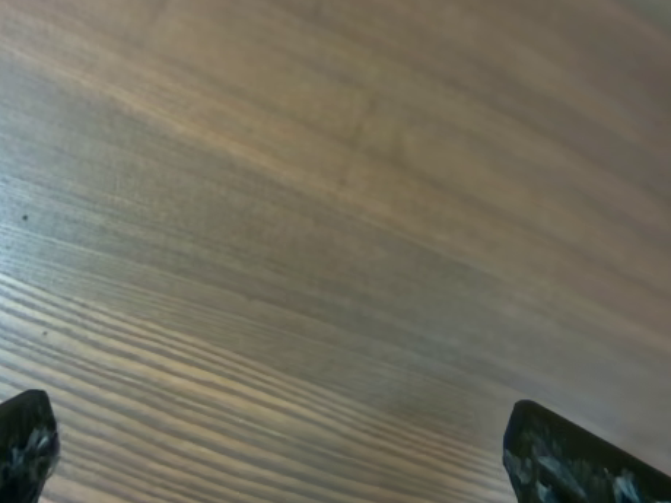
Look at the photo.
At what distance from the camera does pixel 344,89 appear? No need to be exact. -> 37 centimeters
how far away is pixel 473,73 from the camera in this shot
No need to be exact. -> 43 centimeters
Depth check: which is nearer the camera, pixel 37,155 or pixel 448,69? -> pixel 37,155
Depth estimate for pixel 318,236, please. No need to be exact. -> 32 centimeters
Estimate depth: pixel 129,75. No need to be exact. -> 30 centimeters
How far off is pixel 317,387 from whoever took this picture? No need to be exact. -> 29 centimeters
